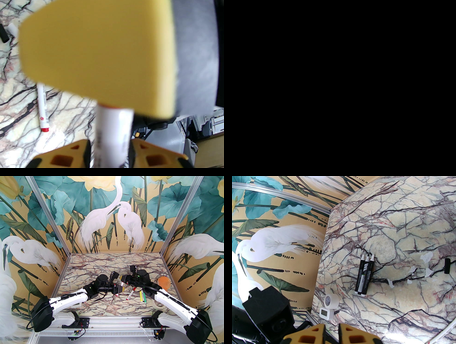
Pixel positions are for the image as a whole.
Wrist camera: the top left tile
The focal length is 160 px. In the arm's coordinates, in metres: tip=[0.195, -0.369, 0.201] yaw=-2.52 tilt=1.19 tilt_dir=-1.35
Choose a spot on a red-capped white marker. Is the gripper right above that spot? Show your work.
Red-capped white marker: at (43, 107)
Going straight down, the gripper lands at: (102, 139)
Offset right in the picture ≈ 0.029 m (measured in the arm's xy plane; from this camera angle, the point appears left of the landing spot)
Offset up in the picture ≈ 0.063 m
Picture right, in the arm's axes = (cos(yaw), sin(yaw)) = (cos(-2.52), sin(-2.52)) = (-0.813, -0.582)
Picture up, in the arm's axes = (-sin(yaw), cos(yaw)) = (0.582, -0.813)
Move = offset right × picture right + offset up × picture up = 0.029 × (-0.813, -0.582) + 0.063 × (0.582, -0.813) = (0.013, -0.068) m
Goal = tip + move = (0.195, -0.369) + (0.013, -0.068) = (0.208, -0.437) m
Length of the move = √(0.013² + (-0.068)²) = 0.069 m
Lined up (within 0.02 m)? 0.069 ≥ 0.02, so no
